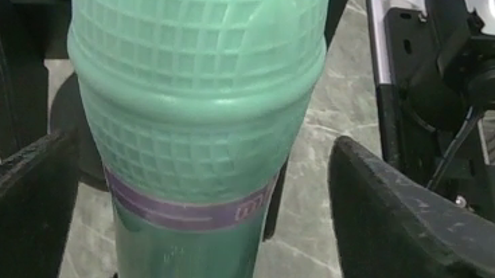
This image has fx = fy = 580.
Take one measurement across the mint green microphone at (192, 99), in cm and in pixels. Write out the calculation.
True size ≈ 3.9 cm
Opposite edges: (81, 95), (307, 105)
Apparent size = √((307 − 81)² + (105 − 95)²) = 226 px
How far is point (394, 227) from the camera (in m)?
0.091
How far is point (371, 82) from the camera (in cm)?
50.5
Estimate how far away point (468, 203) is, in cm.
44.6
